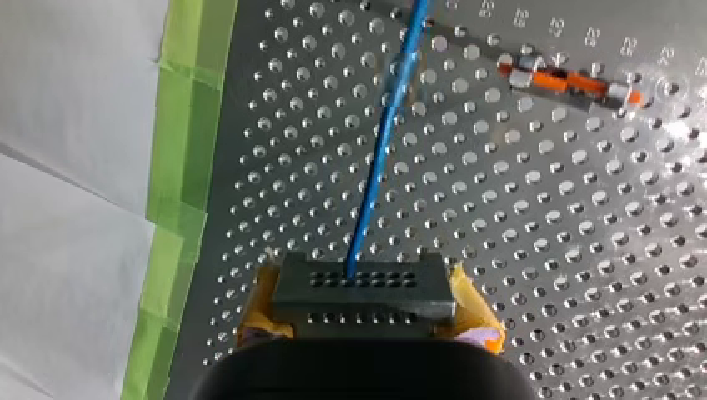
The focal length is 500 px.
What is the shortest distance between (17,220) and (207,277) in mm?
195

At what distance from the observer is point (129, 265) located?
41.9cm

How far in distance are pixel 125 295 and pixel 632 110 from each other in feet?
1.320

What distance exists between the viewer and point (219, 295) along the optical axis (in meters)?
0.400

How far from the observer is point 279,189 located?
1.181ft

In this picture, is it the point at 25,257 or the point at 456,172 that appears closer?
the point at 456,172

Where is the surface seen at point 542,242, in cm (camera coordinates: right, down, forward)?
(12.0, 1.8, 32.3)

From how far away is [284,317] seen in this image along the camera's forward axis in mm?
118

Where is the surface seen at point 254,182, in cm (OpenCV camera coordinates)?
(-7.3, -2.3, 36.3)

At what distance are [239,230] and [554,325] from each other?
23.2 cm

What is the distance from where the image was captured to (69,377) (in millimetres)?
487

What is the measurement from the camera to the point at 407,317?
0.116m

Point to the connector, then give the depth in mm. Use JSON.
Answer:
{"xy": [364, 284], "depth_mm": 121}

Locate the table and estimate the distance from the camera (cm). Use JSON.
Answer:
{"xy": [586, 250], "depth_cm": 31.4}

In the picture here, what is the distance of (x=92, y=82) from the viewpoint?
37.8 cm

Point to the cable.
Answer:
(379,167)

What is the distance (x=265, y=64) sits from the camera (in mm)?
335

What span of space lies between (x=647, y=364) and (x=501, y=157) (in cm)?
16.5

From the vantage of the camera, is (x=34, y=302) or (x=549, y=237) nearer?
(x=549, y=237)

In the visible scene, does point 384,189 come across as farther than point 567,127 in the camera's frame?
Yes
